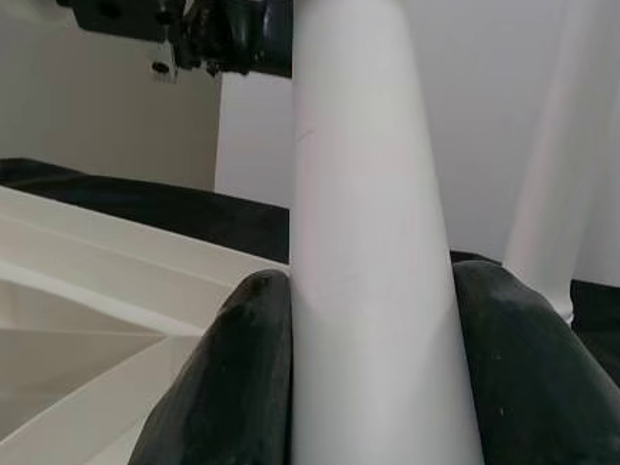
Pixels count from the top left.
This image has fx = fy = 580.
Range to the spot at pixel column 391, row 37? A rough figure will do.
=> 5 inches
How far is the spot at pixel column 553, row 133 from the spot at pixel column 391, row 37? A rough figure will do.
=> 8 inches
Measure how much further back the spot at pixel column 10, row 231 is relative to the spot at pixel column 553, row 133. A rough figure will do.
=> 4 inches
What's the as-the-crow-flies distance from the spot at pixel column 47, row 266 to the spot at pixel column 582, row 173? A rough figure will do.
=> 12 inches
